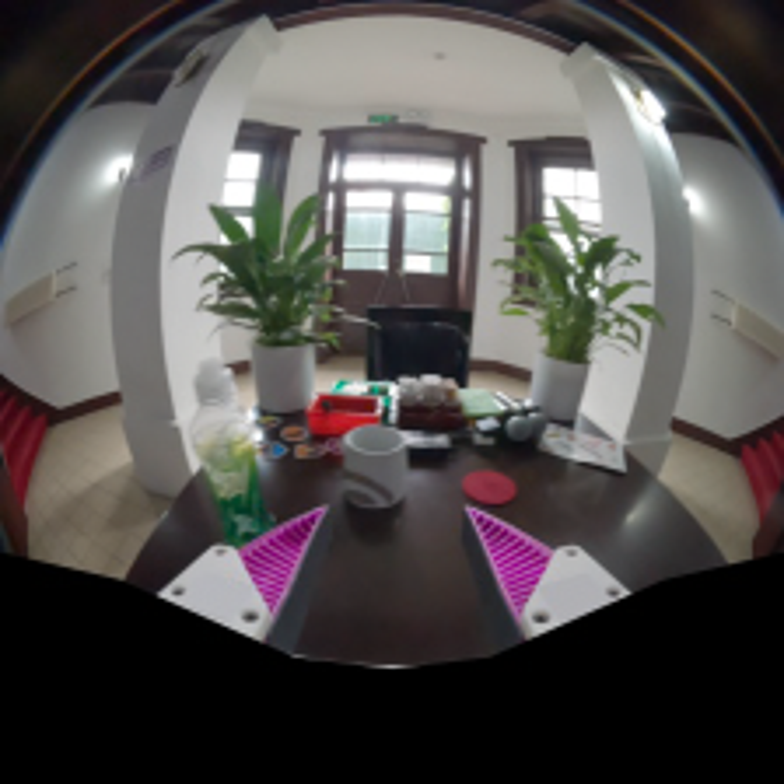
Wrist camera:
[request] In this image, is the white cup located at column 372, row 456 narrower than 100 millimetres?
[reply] yep
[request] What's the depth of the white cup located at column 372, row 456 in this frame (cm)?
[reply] Roughly 32.0 centimetres from the viewpoint.
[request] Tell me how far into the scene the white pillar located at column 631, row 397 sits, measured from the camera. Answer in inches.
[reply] The camera is 33.1 inches from the white pillar located at column 631, row 397.
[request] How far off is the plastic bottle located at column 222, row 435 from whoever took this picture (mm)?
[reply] It's about 232 millimetres away.
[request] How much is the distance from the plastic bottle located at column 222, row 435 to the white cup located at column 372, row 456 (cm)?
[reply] ~15.6 centimetres
